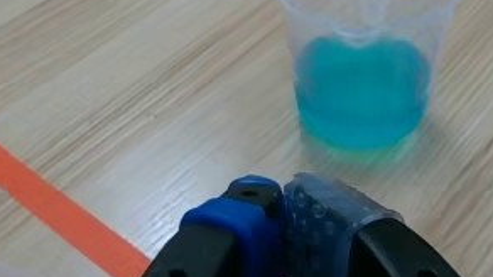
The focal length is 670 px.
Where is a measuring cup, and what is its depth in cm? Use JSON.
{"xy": [368, 12], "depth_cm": 39.5}
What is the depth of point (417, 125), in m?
0.374
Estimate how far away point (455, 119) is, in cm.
39.5
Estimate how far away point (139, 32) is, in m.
0.468
